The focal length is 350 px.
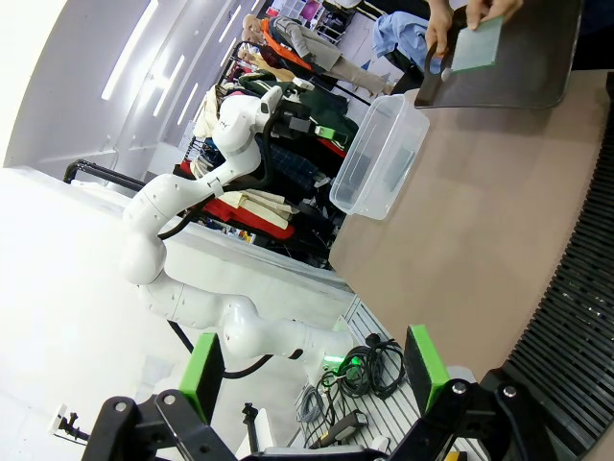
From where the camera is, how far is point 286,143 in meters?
1.918

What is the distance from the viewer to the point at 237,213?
2.103 metres

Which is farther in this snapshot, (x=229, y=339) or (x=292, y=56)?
(x=292, y=56)

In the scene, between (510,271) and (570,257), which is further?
(510,271)

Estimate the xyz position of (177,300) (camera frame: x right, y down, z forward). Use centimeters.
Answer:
(-34.0, 16.1, 85.5)

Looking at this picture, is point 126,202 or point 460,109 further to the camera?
point 126,202

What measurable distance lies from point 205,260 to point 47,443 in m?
2.066

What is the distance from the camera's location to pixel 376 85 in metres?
3.209

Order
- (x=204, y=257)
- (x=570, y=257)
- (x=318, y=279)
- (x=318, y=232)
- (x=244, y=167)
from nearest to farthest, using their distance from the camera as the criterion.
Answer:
(x=570, y=257) < (x=244, y=167) < (x=204, y=257) < (x=318, y=279) < (x=318, y=232)

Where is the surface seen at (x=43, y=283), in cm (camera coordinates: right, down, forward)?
(-166.6, 28.5, 172.1)

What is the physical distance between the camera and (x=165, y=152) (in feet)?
20.623

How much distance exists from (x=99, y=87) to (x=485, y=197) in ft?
10.334

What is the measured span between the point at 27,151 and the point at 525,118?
8.526 feet

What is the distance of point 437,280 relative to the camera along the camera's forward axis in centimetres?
60.8

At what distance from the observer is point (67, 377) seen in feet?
6.274

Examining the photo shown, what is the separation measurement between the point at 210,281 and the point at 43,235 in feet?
3.607

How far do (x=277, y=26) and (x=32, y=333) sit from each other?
128.77 inches

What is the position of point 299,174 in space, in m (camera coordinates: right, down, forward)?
(-0.046, -0.378, 2.015)

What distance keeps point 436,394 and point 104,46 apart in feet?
10.090

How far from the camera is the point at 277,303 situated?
2.074 meters

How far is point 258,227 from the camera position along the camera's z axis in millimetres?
2165

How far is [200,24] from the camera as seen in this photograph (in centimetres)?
455.9

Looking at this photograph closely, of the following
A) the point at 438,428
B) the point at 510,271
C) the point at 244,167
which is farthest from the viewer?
the point at 244,167
